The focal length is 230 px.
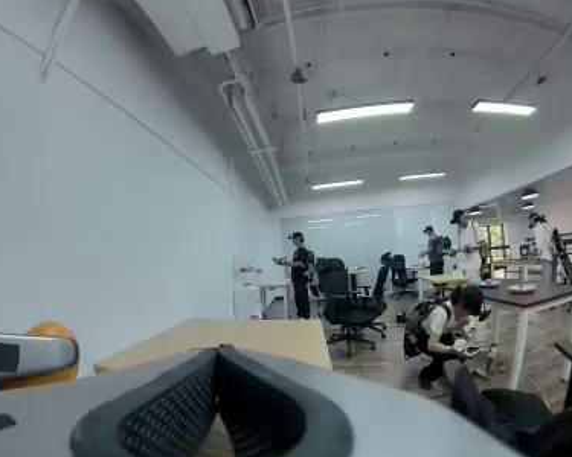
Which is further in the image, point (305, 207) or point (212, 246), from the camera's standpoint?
point (305, 207)

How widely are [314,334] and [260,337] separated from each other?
0.31 meters

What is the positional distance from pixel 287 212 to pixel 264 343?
4.62m

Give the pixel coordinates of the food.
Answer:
[51, 332]

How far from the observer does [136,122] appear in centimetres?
108.8

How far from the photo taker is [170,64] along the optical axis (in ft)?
4.85

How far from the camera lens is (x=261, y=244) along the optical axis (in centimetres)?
456.3

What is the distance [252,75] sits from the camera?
2.14 m

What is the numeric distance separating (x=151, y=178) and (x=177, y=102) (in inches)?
32.63

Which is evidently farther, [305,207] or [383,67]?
[305,207]

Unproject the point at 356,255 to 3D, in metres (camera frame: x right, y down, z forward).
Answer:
(1.638, 0.610, 5.445)

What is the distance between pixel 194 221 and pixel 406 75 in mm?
3426

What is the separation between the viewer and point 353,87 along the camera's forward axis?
3118mm

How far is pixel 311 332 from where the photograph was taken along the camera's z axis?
129.9 cm

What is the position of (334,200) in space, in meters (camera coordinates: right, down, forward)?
(1.166, -0.663, 5.581)

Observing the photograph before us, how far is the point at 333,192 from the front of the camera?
5606mm

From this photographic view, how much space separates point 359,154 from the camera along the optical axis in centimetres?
530.0

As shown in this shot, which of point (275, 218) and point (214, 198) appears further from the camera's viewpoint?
point (275, 218)
